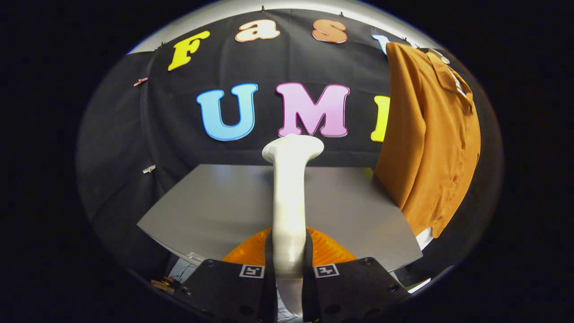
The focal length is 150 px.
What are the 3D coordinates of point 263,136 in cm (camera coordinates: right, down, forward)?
(-13.1, -17.8, 71.5)

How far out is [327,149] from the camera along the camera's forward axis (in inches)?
30.43

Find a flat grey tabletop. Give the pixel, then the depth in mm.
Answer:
(215, 206), 252 mm

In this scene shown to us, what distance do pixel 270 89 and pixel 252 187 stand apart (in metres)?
0.551

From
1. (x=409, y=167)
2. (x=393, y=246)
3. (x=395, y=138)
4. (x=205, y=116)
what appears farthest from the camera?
(x=205, y=116)

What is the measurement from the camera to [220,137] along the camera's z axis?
0.687 meters

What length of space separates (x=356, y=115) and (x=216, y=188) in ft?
2.433

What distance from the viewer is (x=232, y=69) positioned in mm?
513

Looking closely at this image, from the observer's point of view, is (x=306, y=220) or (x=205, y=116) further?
(x=205, y=116)

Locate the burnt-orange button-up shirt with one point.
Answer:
(430, 134)

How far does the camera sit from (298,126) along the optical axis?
27.65 inches

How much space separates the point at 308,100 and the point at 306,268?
722 millimetres

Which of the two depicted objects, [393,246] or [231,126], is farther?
[231,126]

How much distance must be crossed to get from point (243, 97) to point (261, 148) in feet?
1.033

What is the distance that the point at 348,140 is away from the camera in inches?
29.45

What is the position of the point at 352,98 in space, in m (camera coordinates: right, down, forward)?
(0.326, -0.409, 0.630)

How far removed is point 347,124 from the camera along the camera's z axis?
0.704m

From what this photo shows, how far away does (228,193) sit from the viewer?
288mm

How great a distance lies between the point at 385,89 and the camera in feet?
1.935
